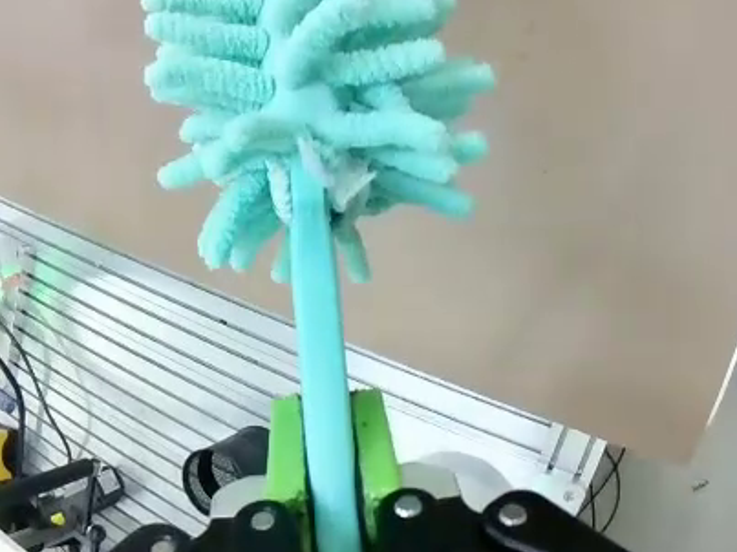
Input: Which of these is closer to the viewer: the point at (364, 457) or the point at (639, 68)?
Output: I'd say the point at (364, 457).
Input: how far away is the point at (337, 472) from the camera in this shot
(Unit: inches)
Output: The camera is 4.8 in from the point at (337, 472).
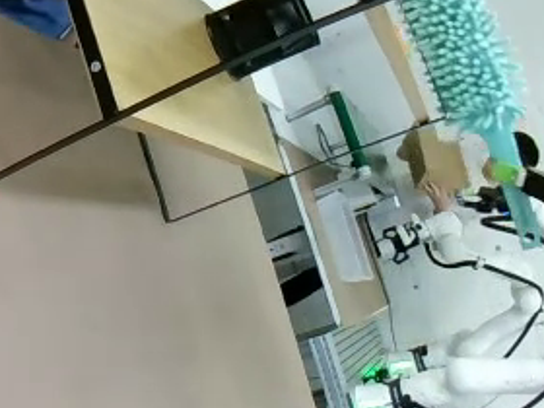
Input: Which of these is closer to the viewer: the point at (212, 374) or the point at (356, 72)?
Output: I'd say the point at (212, 374).
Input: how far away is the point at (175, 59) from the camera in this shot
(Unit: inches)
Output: The camera is 23.6 in from the point at (175, 59).
